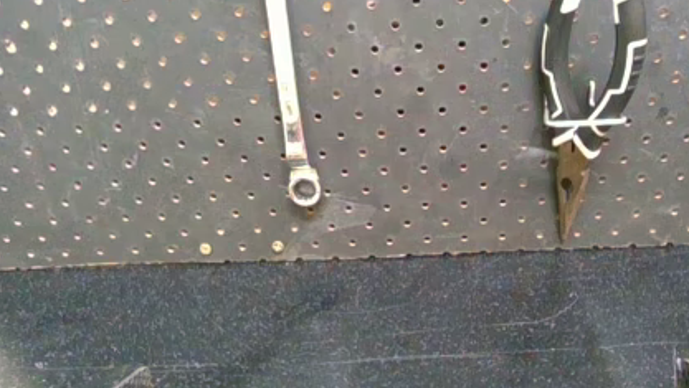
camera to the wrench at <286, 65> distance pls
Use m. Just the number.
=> 0.317
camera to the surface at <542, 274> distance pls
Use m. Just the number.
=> 0.339
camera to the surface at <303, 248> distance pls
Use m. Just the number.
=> 0.383
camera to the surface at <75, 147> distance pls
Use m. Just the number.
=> 0.371
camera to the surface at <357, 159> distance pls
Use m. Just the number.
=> 0.349
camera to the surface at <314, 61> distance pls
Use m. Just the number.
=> 0.325
